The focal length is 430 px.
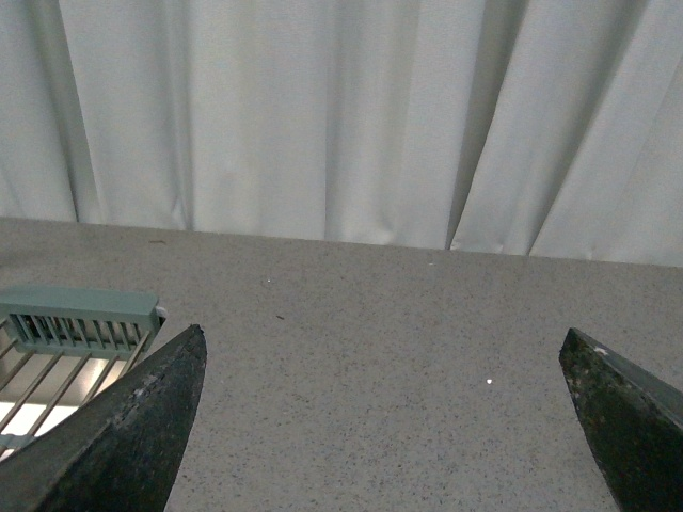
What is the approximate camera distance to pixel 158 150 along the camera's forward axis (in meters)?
0.606

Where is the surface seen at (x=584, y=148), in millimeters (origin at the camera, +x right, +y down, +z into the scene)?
(314, -147, 545)

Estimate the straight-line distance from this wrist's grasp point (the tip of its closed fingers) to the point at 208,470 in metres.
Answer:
0.312

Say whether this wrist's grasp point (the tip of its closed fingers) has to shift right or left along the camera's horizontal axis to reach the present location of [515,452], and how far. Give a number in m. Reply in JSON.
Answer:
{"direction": "right", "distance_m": 0.149}

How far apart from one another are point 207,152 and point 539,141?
1.482 feet

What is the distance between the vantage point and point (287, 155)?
584mm

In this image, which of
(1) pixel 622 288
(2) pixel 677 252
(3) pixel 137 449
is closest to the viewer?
(3) pixel 137 449

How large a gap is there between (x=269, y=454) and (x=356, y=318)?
0.197m

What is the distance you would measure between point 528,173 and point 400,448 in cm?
41.7

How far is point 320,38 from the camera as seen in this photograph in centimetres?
50.2

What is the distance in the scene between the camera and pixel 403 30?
0.494m

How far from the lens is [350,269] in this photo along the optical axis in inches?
23.64

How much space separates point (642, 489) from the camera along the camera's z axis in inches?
2.97

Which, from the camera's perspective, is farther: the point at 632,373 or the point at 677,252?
the point at 677,252

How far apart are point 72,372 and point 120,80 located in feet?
1.192

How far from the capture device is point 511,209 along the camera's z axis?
0.620m

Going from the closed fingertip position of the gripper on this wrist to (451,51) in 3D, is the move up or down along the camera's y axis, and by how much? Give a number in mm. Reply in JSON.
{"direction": "up", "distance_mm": 267}

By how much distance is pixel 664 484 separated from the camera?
71mm

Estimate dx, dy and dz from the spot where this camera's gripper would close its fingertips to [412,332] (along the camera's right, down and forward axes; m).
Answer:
(0.075, 0.060, 0.400)

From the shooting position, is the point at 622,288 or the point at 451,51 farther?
the point at 622,288

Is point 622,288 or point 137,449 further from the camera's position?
point 622,288

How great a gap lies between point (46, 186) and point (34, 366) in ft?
0.970

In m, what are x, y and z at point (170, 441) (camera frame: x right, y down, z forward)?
(-0.034, 0.035, 0.083)

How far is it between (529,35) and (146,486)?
559mm

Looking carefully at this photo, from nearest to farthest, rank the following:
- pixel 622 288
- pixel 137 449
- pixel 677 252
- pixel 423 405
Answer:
pixel 137 449 < pixel 423 405 < pixel 622 288 < pixel 677 252

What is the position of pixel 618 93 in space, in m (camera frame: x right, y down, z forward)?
(0.333, -0.203, 0.506)

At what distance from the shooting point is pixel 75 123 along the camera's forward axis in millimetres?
589
